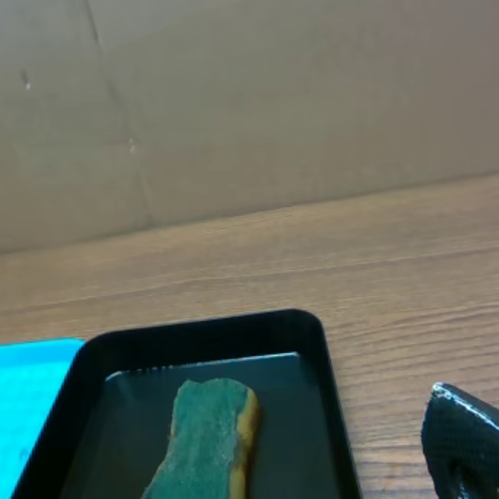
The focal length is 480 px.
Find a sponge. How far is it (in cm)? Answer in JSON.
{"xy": [216, 406], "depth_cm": 29.8}
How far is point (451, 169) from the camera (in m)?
0.584
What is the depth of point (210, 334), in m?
0.365
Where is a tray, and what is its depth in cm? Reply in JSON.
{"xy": [99, 450], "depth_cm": 32.3}
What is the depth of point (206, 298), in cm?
47.2
